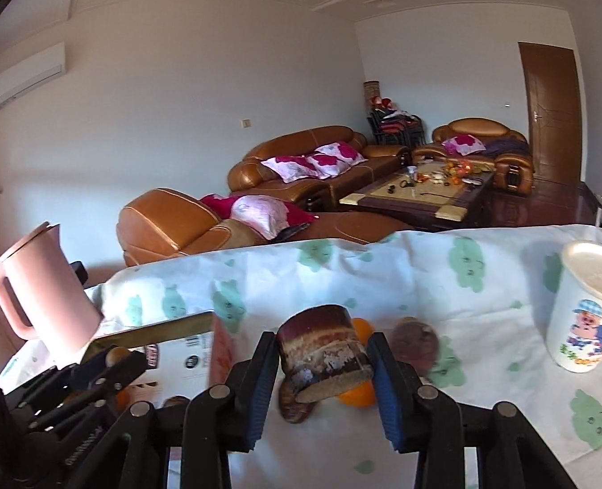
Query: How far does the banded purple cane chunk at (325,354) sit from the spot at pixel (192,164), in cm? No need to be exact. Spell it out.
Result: two hundred sixty-eight centimetres
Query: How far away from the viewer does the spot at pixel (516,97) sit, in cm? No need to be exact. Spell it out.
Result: two hundred fifty-two centimetres
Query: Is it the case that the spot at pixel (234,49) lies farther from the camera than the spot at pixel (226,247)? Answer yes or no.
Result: yes
